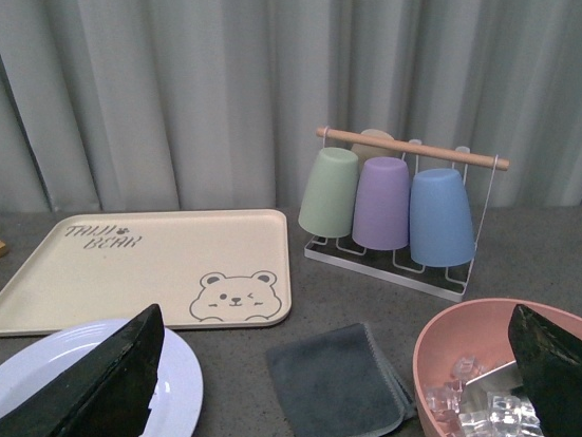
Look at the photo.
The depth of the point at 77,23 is sixty-one centimetres.
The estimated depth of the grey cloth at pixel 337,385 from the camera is forty-two centimetres.
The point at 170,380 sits forty-one centimetres from the camera.
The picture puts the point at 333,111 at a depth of sixty-nine centimetres.
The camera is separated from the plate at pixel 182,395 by thirty-nine centimetres.
